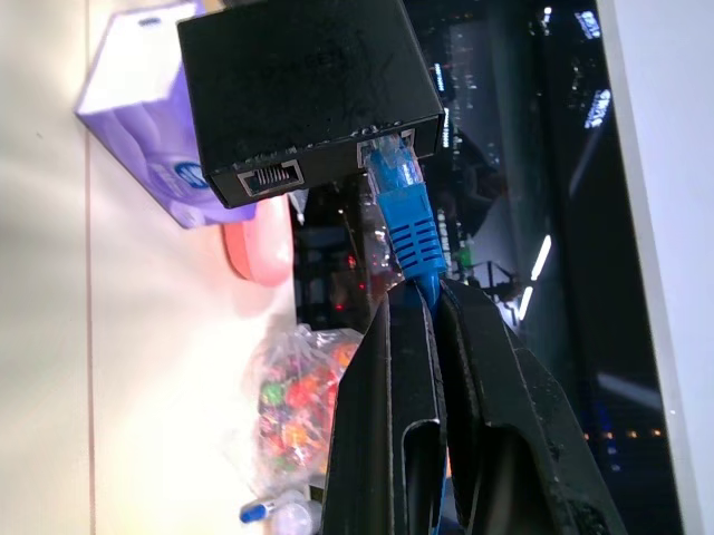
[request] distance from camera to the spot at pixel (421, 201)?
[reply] 96 mm
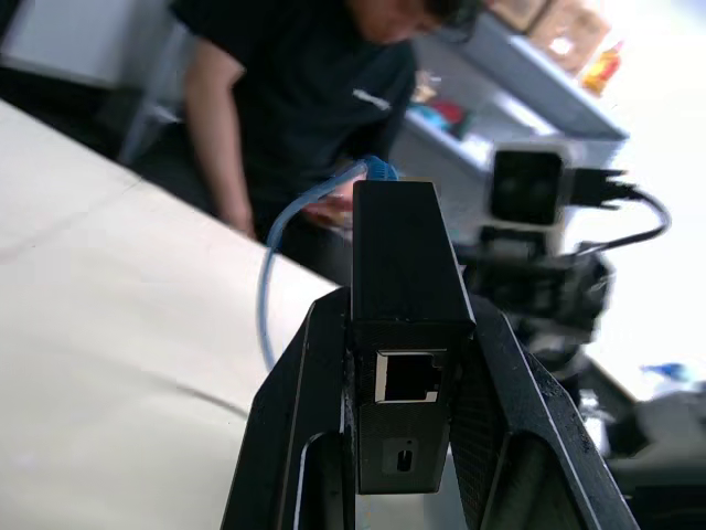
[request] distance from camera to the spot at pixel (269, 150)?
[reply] 935 mm
